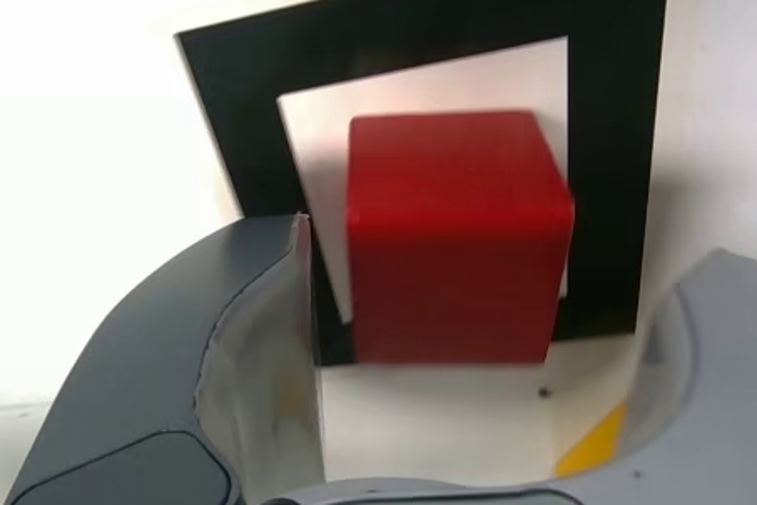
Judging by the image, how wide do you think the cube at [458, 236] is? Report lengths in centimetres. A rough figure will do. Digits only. 4
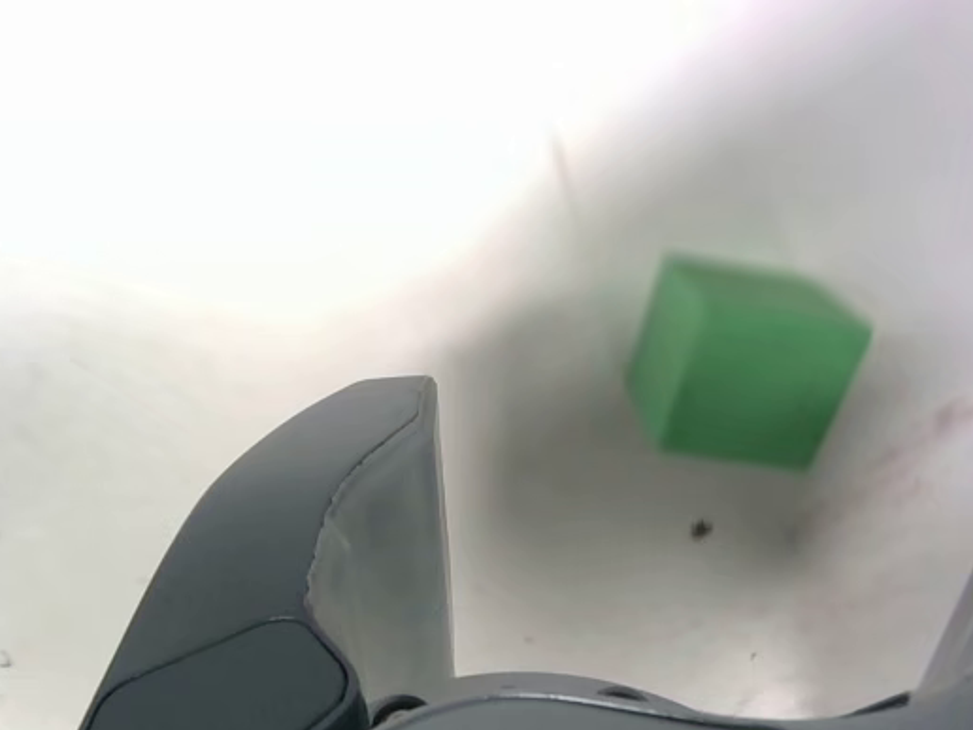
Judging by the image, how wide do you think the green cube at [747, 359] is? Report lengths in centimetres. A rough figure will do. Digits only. 5
